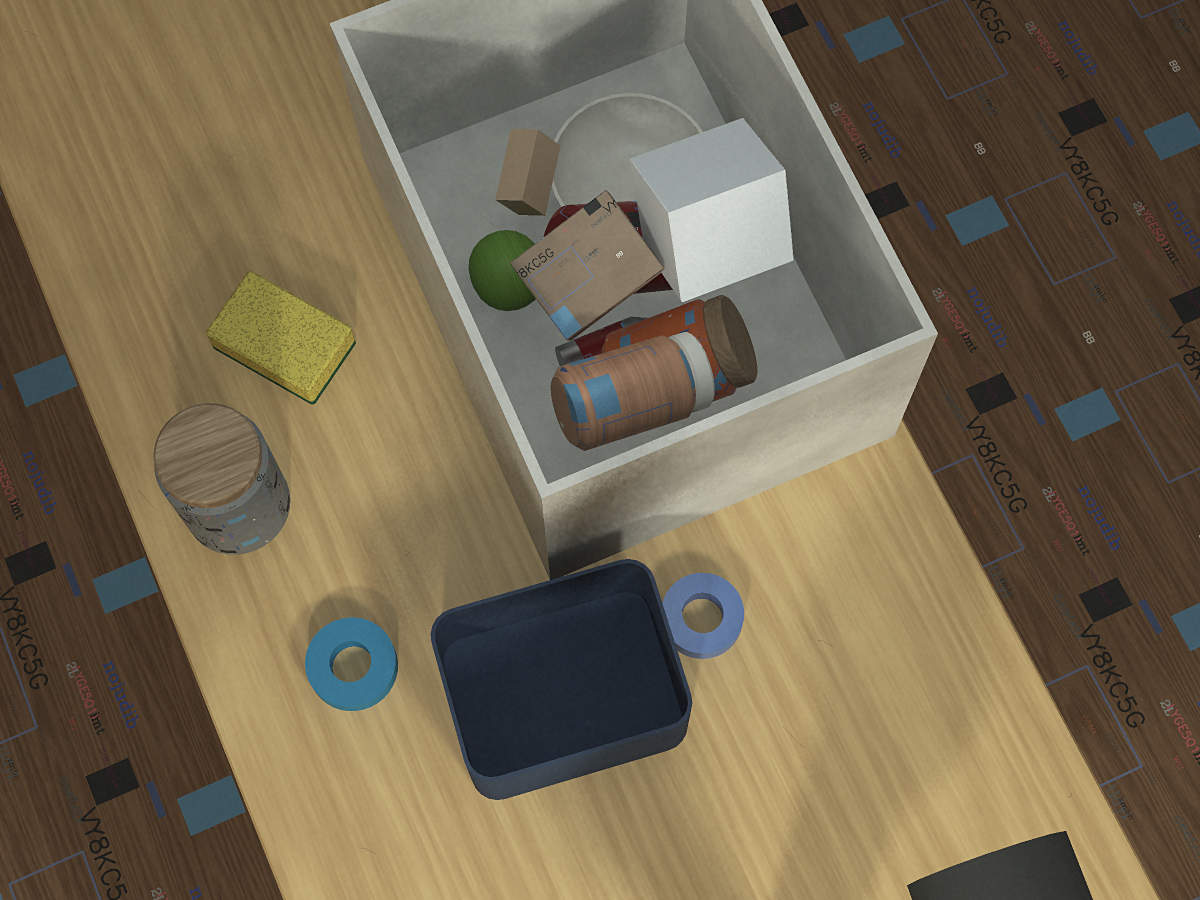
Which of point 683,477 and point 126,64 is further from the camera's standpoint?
point 126,64

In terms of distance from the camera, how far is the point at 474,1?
149.5 centimetres

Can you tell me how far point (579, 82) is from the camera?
5.511ft

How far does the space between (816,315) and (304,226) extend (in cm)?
43.1

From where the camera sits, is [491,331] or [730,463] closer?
[730,463]

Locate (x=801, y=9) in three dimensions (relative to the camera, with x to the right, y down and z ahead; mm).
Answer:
(284, -620, 2776)

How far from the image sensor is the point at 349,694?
1498 mm

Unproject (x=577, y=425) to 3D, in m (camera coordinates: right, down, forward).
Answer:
(-0.016, -0.017, 1.398)

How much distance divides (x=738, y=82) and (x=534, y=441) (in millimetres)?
331

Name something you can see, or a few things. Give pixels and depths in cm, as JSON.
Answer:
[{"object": "sponge", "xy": [281, 337], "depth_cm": 157.6}, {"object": "jar", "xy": [221, 478], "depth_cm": 143.3}]

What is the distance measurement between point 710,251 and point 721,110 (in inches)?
11.52

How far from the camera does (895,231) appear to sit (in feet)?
8.746

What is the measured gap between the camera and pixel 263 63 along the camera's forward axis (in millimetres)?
1692

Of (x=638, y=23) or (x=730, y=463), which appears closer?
(x=730, y=463)

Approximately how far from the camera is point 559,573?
60.41 inches

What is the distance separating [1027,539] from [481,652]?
46.87 inches

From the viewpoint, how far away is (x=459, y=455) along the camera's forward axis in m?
1.578

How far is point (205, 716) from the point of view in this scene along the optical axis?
245.8cm
